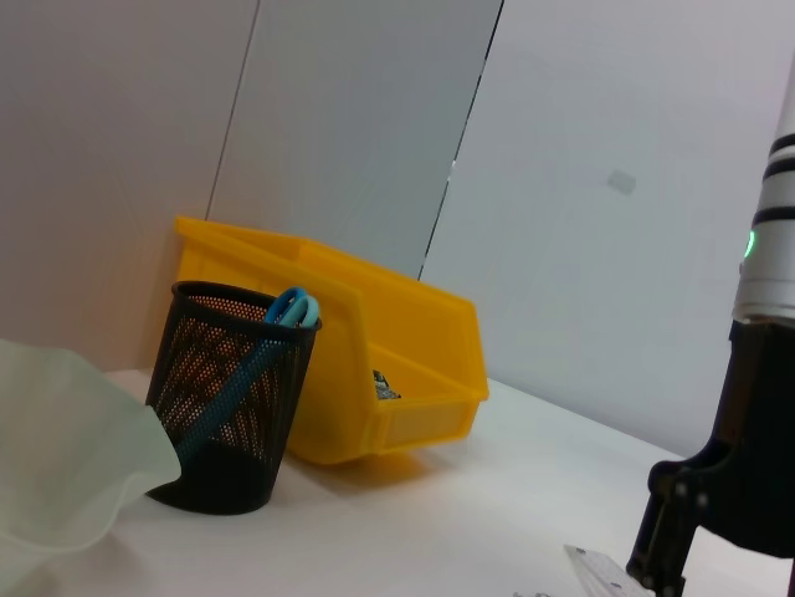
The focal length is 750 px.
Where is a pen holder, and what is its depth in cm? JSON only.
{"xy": [230, 370], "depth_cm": 38.1}
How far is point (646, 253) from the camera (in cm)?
83.4
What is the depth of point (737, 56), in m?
0.791
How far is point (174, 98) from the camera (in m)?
0.522
